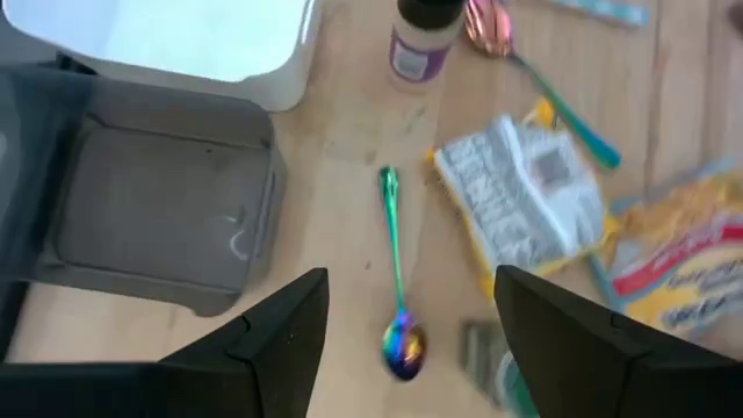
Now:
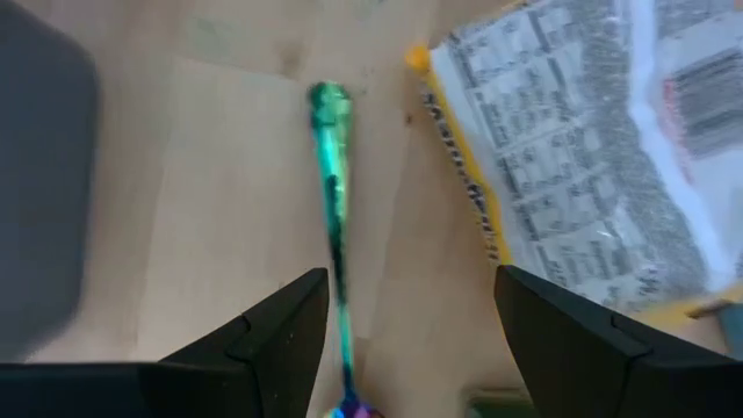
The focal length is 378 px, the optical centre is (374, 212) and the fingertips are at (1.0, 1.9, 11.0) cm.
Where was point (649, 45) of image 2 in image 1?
[519, 149]
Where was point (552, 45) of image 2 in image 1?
[480, 149]
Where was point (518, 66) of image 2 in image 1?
[468, 157]
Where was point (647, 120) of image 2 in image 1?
[524, 175]
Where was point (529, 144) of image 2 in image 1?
[475, 187]
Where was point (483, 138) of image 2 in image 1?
[458, 186]
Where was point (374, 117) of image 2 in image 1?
[409, 181]
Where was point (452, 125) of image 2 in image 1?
[445, 182]
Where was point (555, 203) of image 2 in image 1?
[489, 211]
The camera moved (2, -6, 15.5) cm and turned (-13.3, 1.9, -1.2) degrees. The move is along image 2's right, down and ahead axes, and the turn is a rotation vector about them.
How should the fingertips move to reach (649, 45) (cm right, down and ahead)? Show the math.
Same point in image 1: (519, 149)
Lens distortion: small
With the camera's turn undone = (519, 149) rotated by (13.3, -1.9, 1.2) degrees = (516, 58)
Shift in x = 516 - 649 = -133 px
Pixels from centre = 516 - 374 = 142 px
Depth = (focal length * move right - pixels from centre * move ahead) / shift = (378 * 2 - 142 * 15.5) / (-133) = (756 - 2201) / (-133) = -1445 / (-133) = 10.9 cm
Right of the camera ≈ 8.1 cm
Down from the camera ≈ -4.9 cm
Offset = (right, down, depth) - fingertips = (8.1, -4.9, 10.9) - (1.0, 1.9, 11.0) = (7.1, -6.8, -0.1) cm
Between the fingers? no
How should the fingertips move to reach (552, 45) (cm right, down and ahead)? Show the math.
Same point in image 1: (480, 149)
Lens distortion: small
With the camera's turn undone = (480, 149) rotated by (13.3, -1.9, 1.2) degrees = (476, 57)
Shift in x = 476 - 552 = -76 px
Pixels from centre = 476 - 374 = 102 px
Depth = (focal length * move right - pixels from centre * move ahead) / shift = (378 * 2 - 102 * 15.5) / (-76) = (756 - 1581) / (-76) = -825 / (-76) = 10.9 cm
Right of the camera = (x - centre x) * depth / focal length = (552 - 374) * 10.9 / 378 = 5.1 cm
Down from the camera = (y - centre y) * depth / focal length = (45 - 212) * 10.9 / 378 = -4.8 cm
Offset = (right, down, depth) - fingertips = (5.1, -4.8, 10.9) - (1.0, 1.9, 11.0) = (4.1, -6.7, -0.1) cm
Between the fingers? no
